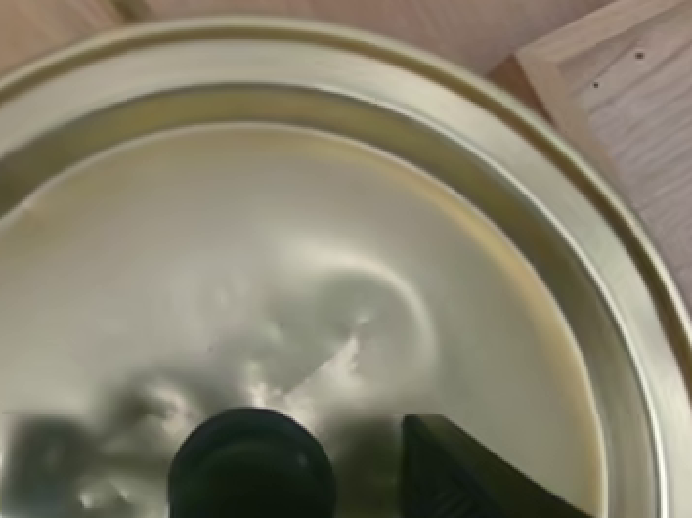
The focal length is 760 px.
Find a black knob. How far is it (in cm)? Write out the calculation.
Position in the image: (251, 509)
Edge pixels: (169, 509), (335, 515)
Span in the image = sqrt((335 - 169)^2 + (515 - 509)^2) = 166 px
Real span ≈ 2.3 cm
Distance from the camera = focal length * real span / span in the image = 760 * 2.3 / 166 = 10.5 cm
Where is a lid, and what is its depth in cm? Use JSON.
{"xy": [272, 259], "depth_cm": 13.8}
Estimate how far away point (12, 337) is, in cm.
13.7
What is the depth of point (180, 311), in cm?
13.5
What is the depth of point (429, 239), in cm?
14.1
